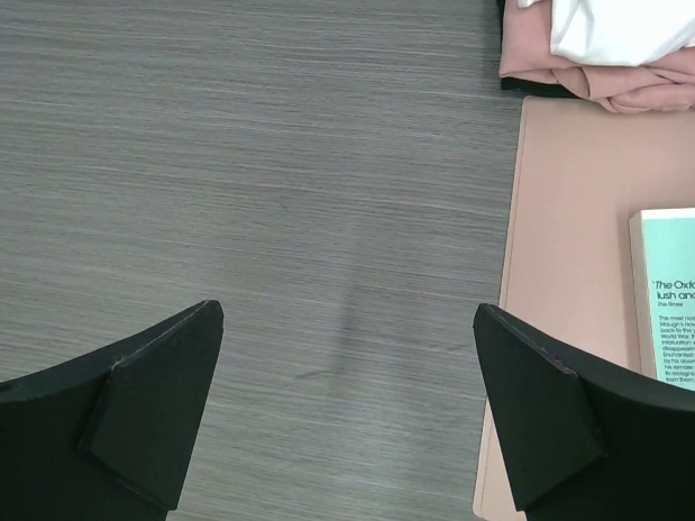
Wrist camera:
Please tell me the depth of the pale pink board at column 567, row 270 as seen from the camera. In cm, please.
30.5 cm.
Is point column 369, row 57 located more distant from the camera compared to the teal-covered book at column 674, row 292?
Yes.
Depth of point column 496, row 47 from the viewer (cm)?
33.7 cm.
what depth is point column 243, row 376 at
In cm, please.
32.8 cm.
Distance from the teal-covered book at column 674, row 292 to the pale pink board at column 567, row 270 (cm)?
6.3 cm.
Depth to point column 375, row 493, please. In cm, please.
30.6 cm.
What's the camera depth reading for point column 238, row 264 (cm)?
33.9 cm.
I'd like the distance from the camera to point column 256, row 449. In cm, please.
31.9 cm.
